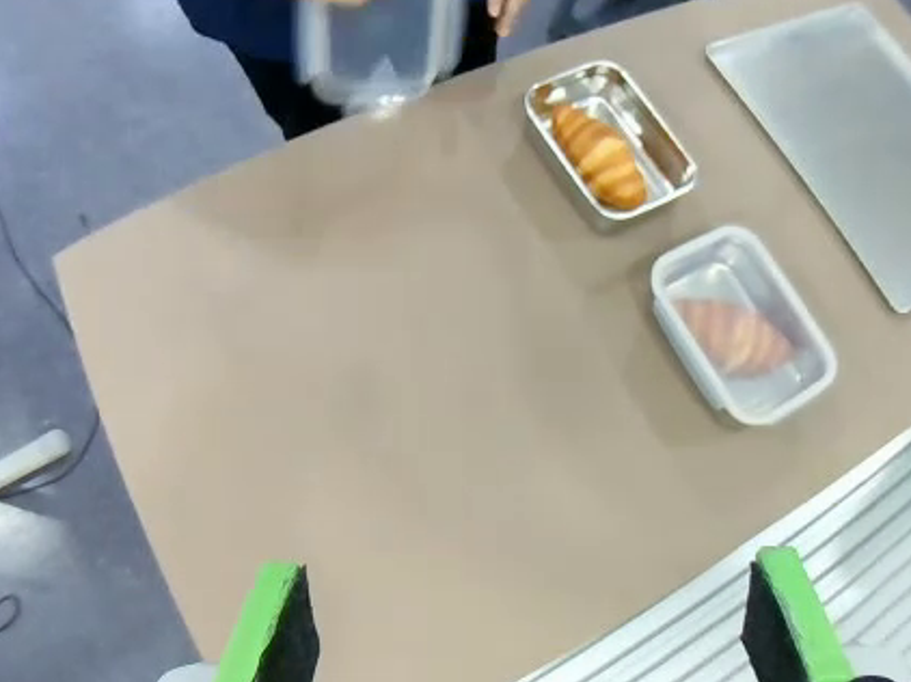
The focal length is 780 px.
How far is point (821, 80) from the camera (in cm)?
93.7
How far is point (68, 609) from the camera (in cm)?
140.8
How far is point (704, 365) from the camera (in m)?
0.723
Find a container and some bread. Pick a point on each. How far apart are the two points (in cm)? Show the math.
Container: at (726, 266), depth ~ 81.0 cm
Bread: at (601, 154), depth ~ 79.4 cm
Offset across the image ~ 17.7 cm
Depth offset = 81.0 - 79.4 = 1.6 cm
Distance = sqrt(offset across the image**2 + depth offset**2) = sqrt(17.7**2 + 1.6**2) = 17.8 cm
